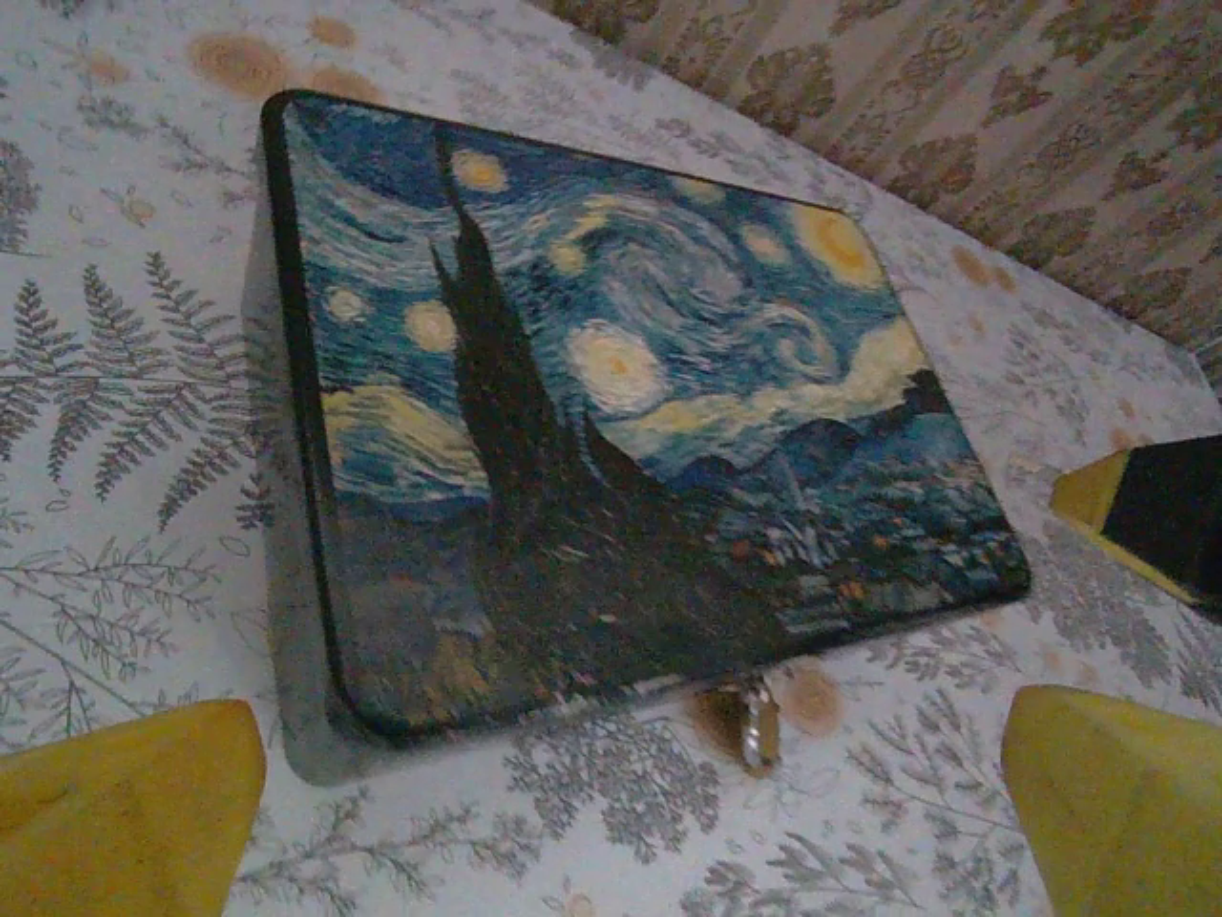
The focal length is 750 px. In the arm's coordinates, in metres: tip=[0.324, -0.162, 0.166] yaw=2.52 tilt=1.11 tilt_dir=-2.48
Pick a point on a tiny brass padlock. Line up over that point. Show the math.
Tiny brass padlock: pixel (749, 719)
Going straight down, the gripper lands at: (360, 846)
Error right in the image ≈ 0.123 m
Error up in the image ≈ 0.045 m
Image right, in the arm's axes = (cos(yaw), sin(yaw)) = (cos(2.52), sin(2.52)) = (-0.813, 0.582)
Image up, in the arm's axes = (-sin(yaw), cos(yaw)) = (-0.582, -0.813)
Move = error right * image right + error up * image up = 0.123 * (-0.813, 0.582) + 0.045 * (-0.582, -0.813) = (-0.126, 0.035) m
Target = tip + move = (0.324, -0.162) + (-0.126, 0.035) = (0.198, -0.127) m
Distance to move = sqrt((-0.126)^2 + 0.035^2) = 0.131 m
Already lined up (within 0.02 m)? 0.131 >= 0.02, so no
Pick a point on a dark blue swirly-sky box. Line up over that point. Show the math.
Dark blue swirly-sky box: pixel (631, 402)
Going straight down, the gripper lands at: (360, 846)
Error right in the image ≈ 0.036 m
Error up in the image ≈ 0.107 m
Image right, in the arm's axes = (cos(yaw), sin(yaw)) = (cos(2.52), sin(2.52)) = (-0.813, 0.582)
Image up, in the arm's axes = (-sin(yaw), cos(yaw)) = (-0.582, -0.813)
Move = error right * image right + error up * image up = 0.036 * (-0.813, 0.582) + 0.107 * (-0.582, -0.813) = (-0.092, -0.066) m
Target = tip + move = (0.324, -0.162) + (-0.092, -0.066) = (0.232, -0.228) m
Distance to move = sqrt((-0.092)^2 + (-0.066)^2) = 0.113 m
Already lined up (within 0.02 m)? 0.113 >= 0.02, so no
